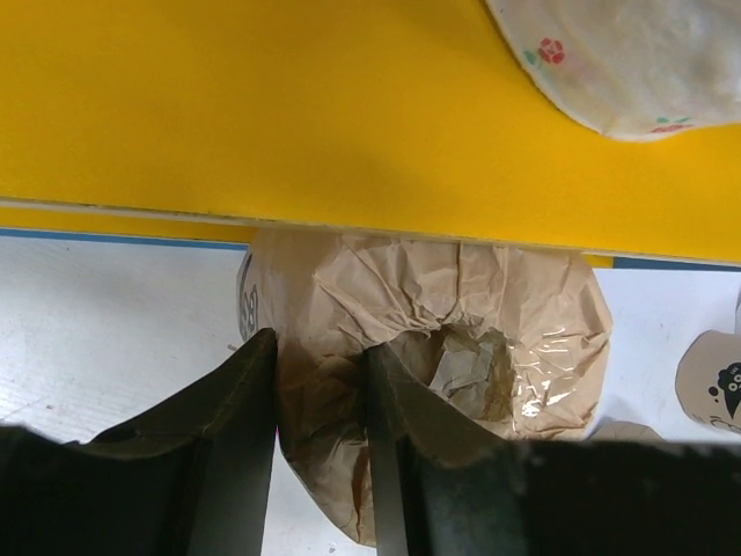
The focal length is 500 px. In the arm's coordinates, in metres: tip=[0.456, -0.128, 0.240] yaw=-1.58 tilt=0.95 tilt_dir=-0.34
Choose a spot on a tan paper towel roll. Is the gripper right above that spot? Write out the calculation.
Tan paper towel roll: at (454, 336)
Going straight down, the gripper lands at: (322, 341)
Offset right in the image ≈ 0.033 m
Offset up in the image ≈ 0.002 m
Image right, in the arm's axes = (cos(yaw), sin(yaw)) = (cos(-1.58), sin(-1.58)) = (-0.009, -1.000)
Image up, in the arm's axes = (-sin(yaw), cos(yaw)) = (1.000, -0.009)
Move = offset right * image right + offset up * image up = 0.033 * (-0.009, -1.000) + 0.002 * (1.000, -0.009) = (0.002, -0.033) m
Goal = tip + move = (0.456, -0.128) + (0.002, -0.033) = (0.458, -0.161) m
Distance to move = sqrt(0.002^2 + (-0.033)^2) = 0.033 m
Lined up (within 0.02 m)? 0.033 >= 0.02, so no
